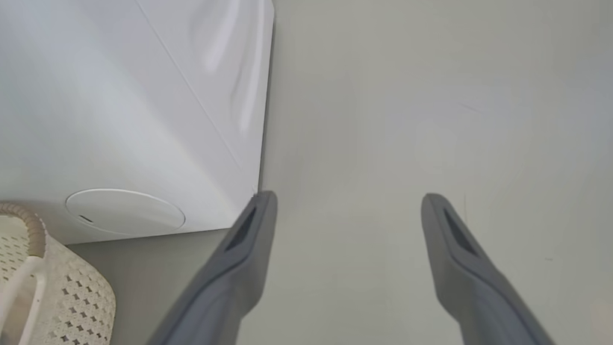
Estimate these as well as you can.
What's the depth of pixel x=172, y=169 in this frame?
0.325 m
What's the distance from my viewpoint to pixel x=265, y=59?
0.533 m
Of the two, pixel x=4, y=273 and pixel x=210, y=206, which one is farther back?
Pixel x=4, y=273
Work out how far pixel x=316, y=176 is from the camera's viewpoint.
0.457 m
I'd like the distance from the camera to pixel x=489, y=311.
0.066 m
